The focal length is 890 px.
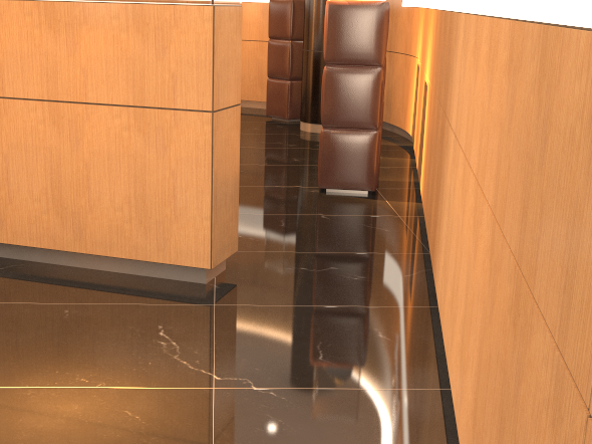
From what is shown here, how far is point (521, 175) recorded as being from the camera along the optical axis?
2020 mm

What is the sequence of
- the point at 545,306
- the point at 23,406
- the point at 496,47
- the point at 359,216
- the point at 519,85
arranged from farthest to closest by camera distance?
1. the point at 359,216
2. the point at 23,406
3. the point at 496,47
4. the point at 519,85
5. the point at 545,306

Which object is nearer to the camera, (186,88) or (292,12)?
(186,88)

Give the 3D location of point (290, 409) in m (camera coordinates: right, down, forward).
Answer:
(-0.02, 0.71, 3.34)

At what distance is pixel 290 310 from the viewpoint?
14.5 feet

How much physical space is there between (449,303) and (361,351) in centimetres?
49

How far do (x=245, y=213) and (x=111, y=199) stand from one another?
1768 millimetres

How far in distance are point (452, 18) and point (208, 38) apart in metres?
1.26

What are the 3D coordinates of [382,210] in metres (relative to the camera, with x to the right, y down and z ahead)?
(0.64, -0.08, 6.68)

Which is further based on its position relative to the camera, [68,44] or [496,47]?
[68,44]

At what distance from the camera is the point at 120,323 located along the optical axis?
4.15 m

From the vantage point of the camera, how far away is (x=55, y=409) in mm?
3251

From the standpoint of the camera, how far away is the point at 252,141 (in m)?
9.76

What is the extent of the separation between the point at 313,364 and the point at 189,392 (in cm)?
59

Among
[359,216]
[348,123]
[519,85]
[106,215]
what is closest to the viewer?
[519,85]

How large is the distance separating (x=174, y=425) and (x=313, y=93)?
764cm

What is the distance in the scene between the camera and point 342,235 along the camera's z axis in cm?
591

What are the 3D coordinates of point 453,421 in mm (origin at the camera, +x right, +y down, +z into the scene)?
(582, 739, 3298)

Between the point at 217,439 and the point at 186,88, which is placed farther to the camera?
the point at 186,88

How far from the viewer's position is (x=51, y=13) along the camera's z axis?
183 inches

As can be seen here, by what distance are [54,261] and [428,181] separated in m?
2.42

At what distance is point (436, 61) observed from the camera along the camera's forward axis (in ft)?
19.1

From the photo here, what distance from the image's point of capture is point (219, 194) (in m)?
4.69
